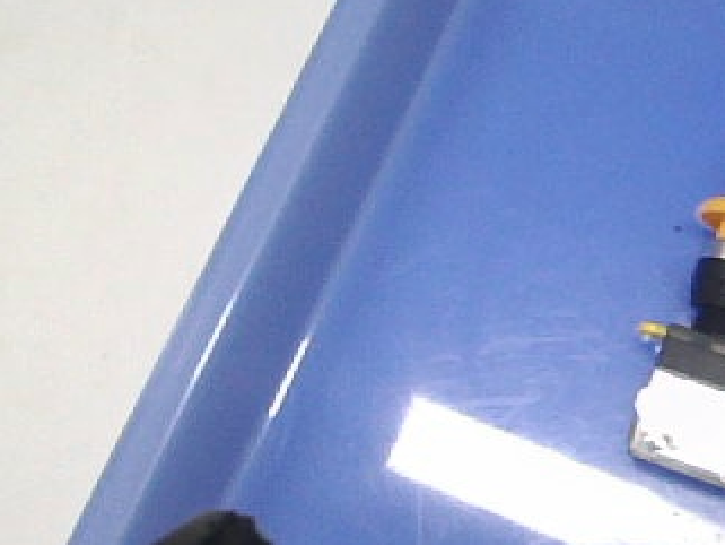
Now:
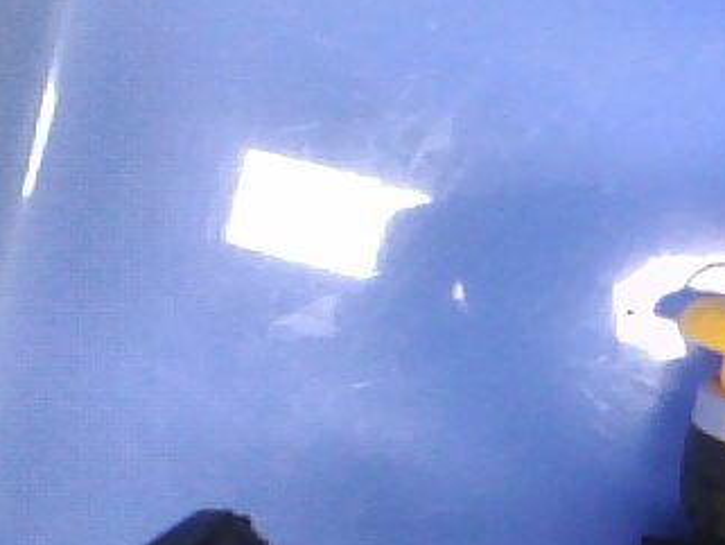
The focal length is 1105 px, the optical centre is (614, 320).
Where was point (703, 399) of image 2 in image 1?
[707, 244]
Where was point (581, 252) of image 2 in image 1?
[659, 197]
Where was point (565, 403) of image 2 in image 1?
[641, 270]
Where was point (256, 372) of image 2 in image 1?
[485, 236]
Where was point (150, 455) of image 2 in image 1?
[426, 269]
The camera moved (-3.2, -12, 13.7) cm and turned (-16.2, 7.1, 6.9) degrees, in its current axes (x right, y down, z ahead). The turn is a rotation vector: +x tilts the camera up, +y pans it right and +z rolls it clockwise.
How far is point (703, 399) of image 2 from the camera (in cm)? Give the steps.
Match in image 1: (707, 244)
Lens distortion: small
With the camera's turn undone = (707, 244) rotated by (16.2, -7.1, -6.9) degrees = (541, -87)
Shift in y = -87 - 399 = -486 px
Pixels from centre = -87 - 320 = -407 px
Depth = (focal length × move down - pixels from centre × move ahead) / shift = (1105 × (-12) - (-407) × 13.7) / (-486) = (-13260 - (-5575.9)) / (-486) = -7684.1 / (-486) = 15.8 cm
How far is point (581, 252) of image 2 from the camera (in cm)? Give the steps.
Match in image 1: (659, 197)
Lens distortion: small
With the camera's turn undone = (659, 197) rotated by (16.2, -7.1, -6.9) degrees = (483, -136)
Shift in y = -136 - 252 = -388 px
Pixels from centre = -136 - 320 = -456 px
Depth = (focal length × move down - pixels from centre × move ahead) / shift = (1105 × (-12) - (-456) × 13.7) / (-388) = (-13260 - (-6247.2)) / (-388) = -7012.8 / (-388) = 18.1 cm
